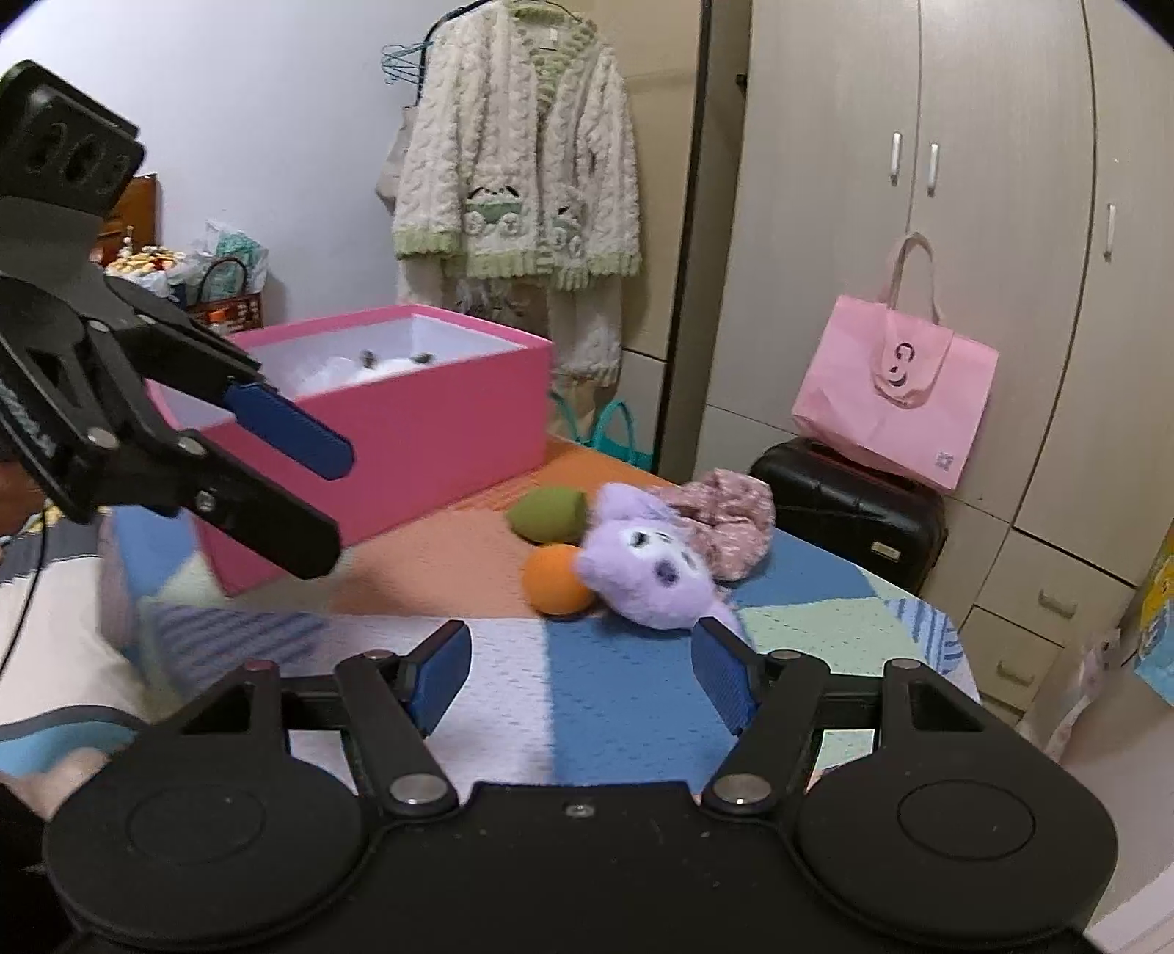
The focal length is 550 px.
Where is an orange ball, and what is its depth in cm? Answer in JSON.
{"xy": [557, 580], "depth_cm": 29.3}
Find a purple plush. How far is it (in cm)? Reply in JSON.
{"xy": [654, 573], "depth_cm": 28.0}
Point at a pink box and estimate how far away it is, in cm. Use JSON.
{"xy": [409, 434], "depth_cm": 34.2}
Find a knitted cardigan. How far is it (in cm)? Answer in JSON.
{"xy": [522, 169], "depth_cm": 92.7}
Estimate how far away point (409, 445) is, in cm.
34.5
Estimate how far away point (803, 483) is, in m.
0.843
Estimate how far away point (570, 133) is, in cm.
97.0
